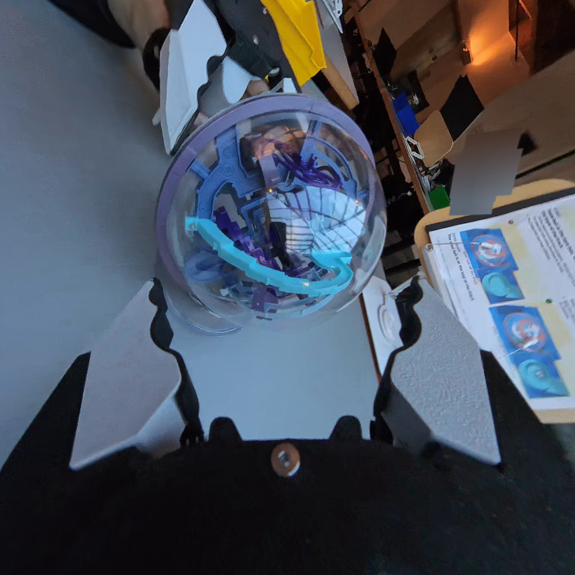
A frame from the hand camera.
Question: What's the z-distance of the spot at (543, 244) from the camera?
Answer: 358 millimetres.

Question: The spot at (572, 88) is how far from the camera?
Answer: 3391 millimetres.

Question: Give the 3D distance separating the spot at (516, 243) and the spot at (543, 244).
Answer: 31 millimetres.

